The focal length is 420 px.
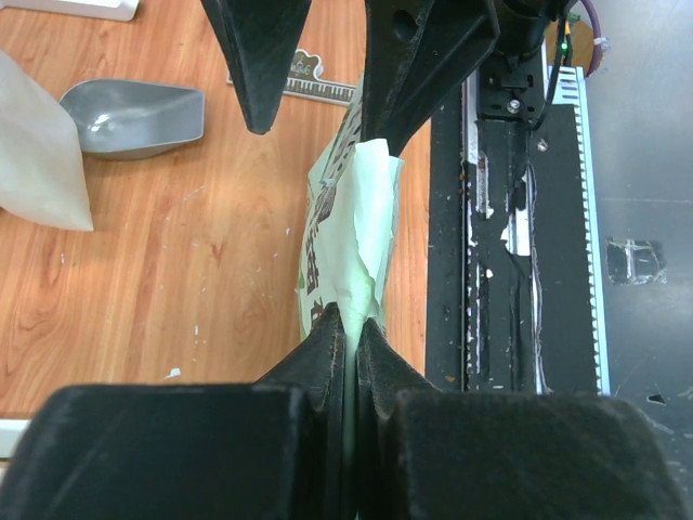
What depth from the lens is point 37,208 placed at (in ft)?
1.047

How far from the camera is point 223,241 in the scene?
1.347ft

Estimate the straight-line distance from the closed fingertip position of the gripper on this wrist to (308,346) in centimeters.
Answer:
4.7

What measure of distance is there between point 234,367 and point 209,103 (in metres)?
0.277

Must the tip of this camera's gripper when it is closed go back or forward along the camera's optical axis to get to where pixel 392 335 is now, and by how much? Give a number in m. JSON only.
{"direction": "forward", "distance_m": 0.240}

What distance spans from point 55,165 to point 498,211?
0.389 meters

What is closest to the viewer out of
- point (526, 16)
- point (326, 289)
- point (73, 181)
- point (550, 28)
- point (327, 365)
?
point (327, 365)

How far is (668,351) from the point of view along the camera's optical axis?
1.267 feet

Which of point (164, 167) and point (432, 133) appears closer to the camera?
point (164, 167)

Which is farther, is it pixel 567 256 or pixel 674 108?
pixel 674 108

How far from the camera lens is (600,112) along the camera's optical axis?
450 millimetres

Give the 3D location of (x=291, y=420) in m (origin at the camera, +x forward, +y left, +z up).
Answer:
(0.035, 0.005, -0.013)

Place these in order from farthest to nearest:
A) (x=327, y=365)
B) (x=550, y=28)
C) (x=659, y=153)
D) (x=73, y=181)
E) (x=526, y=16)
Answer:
1. (x=550, y=28)
2. (x=659, y=153)
3. (x=526, y=16)
4. (x=73, y=181)
5. (x=327, y=365)

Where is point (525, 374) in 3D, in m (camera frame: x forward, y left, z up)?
(0.382, -0.156, -0.100)

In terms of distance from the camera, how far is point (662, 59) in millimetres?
465

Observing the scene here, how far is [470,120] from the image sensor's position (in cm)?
44.9

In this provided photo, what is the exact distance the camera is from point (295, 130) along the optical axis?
1.449ft

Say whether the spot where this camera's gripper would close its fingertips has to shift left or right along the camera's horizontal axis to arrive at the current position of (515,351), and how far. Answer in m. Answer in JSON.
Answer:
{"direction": "right", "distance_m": 0.150}

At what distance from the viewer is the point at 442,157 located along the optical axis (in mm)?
456

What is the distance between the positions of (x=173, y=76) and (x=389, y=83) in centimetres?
40.6

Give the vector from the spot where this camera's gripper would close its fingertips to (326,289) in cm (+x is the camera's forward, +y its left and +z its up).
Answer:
(0.1, 0.9, 0.9)

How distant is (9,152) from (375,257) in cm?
30.6

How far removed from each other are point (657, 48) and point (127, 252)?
60.9 centimetres

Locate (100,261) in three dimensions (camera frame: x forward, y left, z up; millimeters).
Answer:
(404, 244, 2)

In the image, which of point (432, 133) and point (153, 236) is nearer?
point (153, 236)

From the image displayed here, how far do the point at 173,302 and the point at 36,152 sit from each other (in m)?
0.161

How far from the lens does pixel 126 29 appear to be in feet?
1.547
